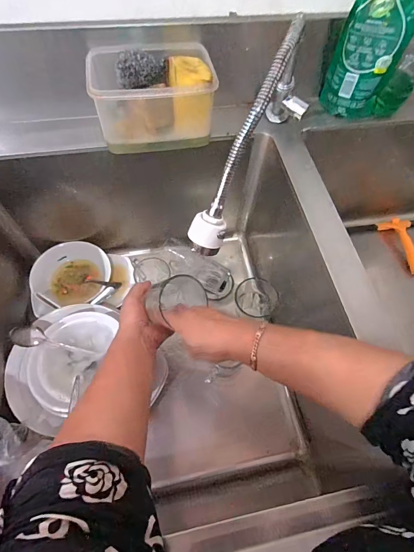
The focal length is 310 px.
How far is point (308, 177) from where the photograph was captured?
47.8 centimetres

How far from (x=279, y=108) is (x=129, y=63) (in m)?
0.246

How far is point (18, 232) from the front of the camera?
1.952 ft

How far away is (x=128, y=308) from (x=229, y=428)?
31.3 cm

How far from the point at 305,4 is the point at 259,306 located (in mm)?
1120

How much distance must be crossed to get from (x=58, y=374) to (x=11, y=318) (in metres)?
0.171

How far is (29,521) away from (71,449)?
51mm

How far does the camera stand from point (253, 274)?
714 mm

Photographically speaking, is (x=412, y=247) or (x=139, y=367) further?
(x=412, y=247)

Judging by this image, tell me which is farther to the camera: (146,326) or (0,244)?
(0,244)

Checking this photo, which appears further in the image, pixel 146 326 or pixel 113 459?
pixel 146 326

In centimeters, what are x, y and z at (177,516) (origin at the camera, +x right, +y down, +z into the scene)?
(-4.8, 39.2, 51.0)

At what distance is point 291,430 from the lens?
0.564 m

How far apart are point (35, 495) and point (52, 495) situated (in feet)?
0.041

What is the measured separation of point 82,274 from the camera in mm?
689

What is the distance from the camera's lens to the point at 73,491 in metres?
0.238

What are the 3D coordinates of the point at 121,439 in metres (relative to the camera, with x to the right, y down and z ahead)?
(-0.081, 0.155, 0.296)

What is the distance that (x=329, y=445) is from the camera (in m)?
0.533

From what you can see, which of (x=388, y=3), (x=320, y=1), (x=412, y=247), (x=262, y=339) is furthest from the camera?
(x=320, y=1)

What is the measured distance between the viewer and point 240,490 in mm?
541

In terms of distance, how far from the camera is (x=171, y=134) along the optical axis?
47.8cm

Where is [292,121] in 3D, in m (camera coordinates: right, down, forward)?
(0.145, -0.262, 0.531)

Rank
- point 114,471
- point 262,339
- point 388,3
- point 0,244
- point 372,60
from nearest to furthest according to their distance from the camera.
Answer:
point 114,471 → point 262,339 → point 388,3 → point 372,60 → point 0,244
